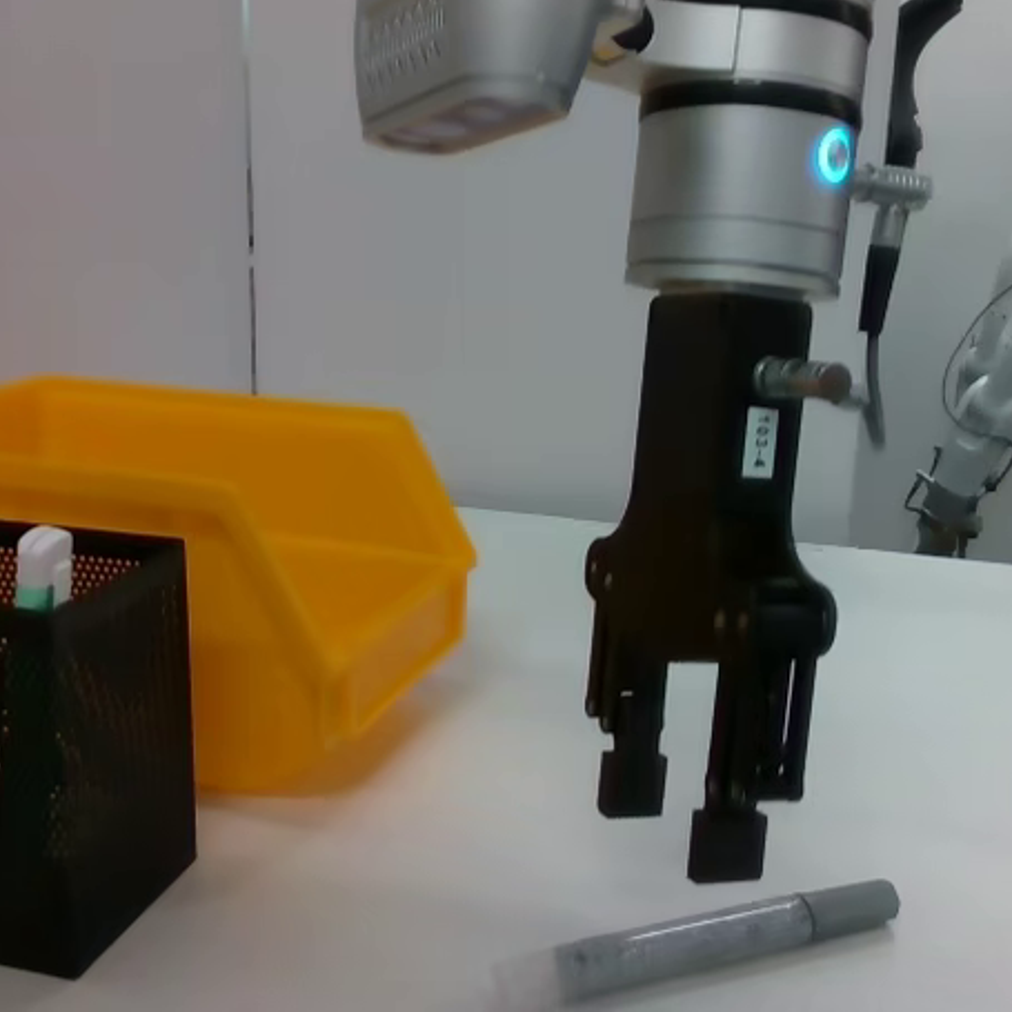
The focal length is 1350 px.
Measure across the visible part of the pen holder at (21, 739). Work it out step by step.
Actual size ≈ 13.8 cm
Opposite edges: (5, 523), (22, 967)
Size in the image = √((22 - 5)² + (967 - 523)²) = 444 px
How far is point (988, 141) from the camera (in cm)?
243.6
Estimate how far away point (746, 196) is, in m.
0.313
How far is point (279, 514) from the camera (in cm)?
59.7
